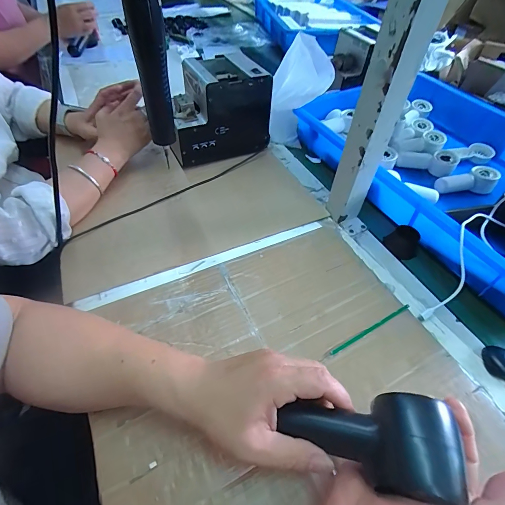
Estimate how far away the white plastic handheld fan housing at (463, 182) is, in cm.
55.9
